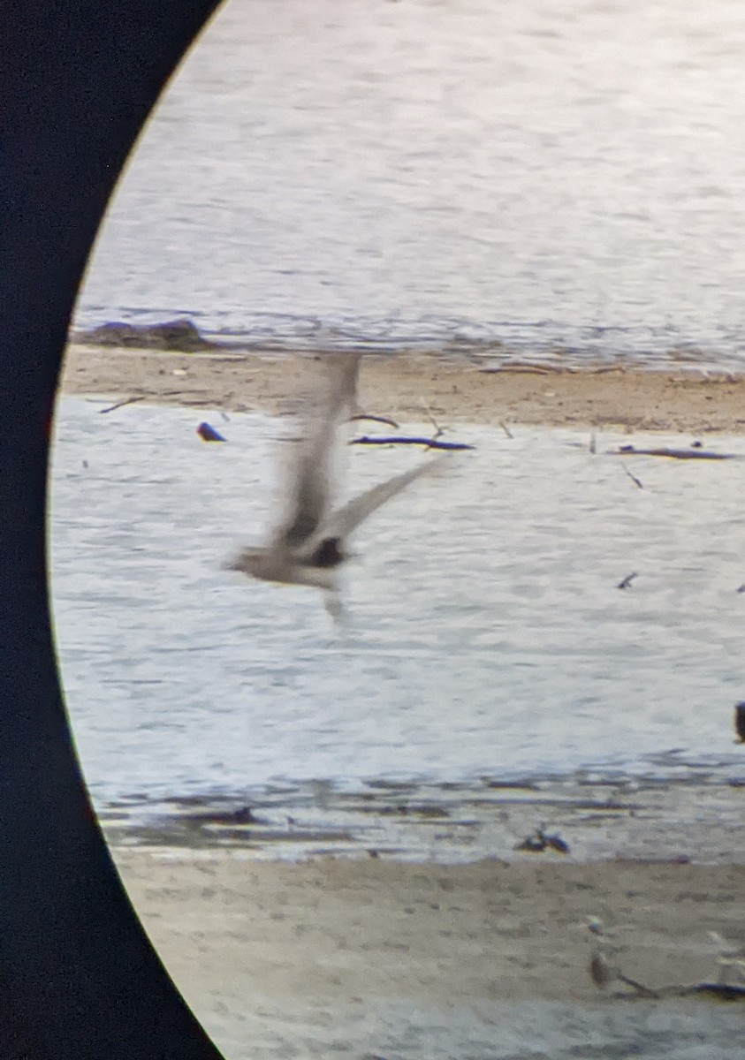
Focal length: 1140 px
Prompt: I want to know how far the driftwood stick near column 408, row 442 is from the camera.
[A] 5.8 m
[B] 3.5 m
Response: B

